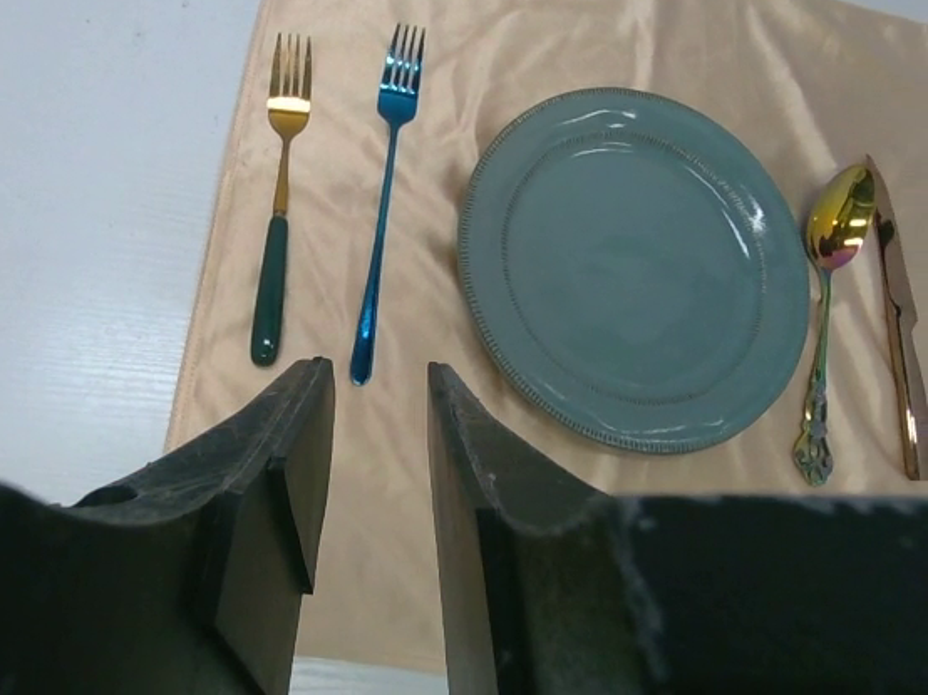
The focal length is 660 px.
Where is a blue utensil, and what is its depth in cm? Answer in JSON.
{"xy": [401, 79], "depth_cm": 39.3}
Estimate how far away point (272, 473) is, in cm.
8.5
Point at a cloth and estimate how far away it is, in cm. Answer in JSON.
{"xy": [543, 4], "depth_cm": 43.4}
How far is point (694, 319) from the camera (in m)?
0.39
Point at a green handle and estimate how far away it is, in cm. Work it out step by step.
Location: (275, 260)
Opposite edges: (262, 366), (279, 214)
Span in pixels = √((279 − 262)² + (366 − 214)²) = 153 px
Actual span ≈ 8.2 cm
Depth = focal length × actual span / span in pixels = 660 × 8.2 / 153 = 35.4 cm
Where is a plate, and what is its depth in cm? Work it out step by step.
Location: (635, 275)
Opposite edges: (549, 101), (719, 442)
Span in pixels = √((719 − 549)² + (442 − 101)²) = 381 px
Actual span ≈ 21.9 cm
Depth = focal length × actual span / span in pixels = 660 × 21.9 / 381 = 37.9 cm
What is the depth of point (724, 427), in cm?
36.2
